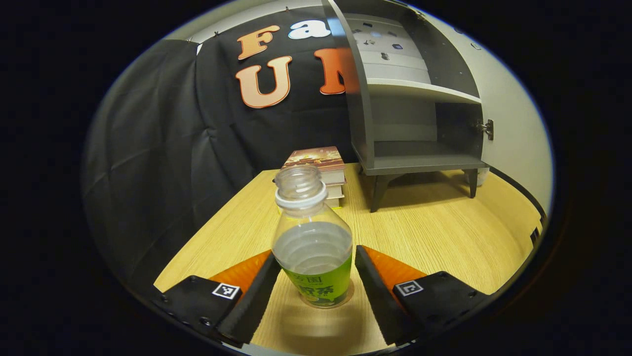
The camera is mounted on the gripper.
Check if the spot at pixel 372,99 is closer to camera than the spot at pixel 398,223. Answer yes or no.
No

What's the 3D distance the wooden table seen at 434,233 to the grey cabinet seen at 420,162 in mm? Use a full sentence.
The estimated distance from the grey cabinet seen at 420,162 to the wooden table seen at 434,233 is 172 mm.

Please identify which of the wooden table seen at 434,233 and the spot at pixel 302,107 is nearest the camera. Use a full sentence.
Weighing the wooden table seen at 434,233 against the spot at pixel 302,107 for camera distance, the nearer is the wooden table seen at 434,233.

how far the spot at pixel 398,223 from the spot at pixel 302,107
Measure in mm. Use a full sentence.
Between the spot at pixel 398,223 and the spot at pixel 302,107, the distance is 646 mm.

Which is further into the scene, the spot at pixel 221,136 or the spot at pixel 368,240? Use a full sentence.
As for the spot at pixel 221,136 and the spot at pixel 368,240, the farther away is the spot at pixel 221,136.

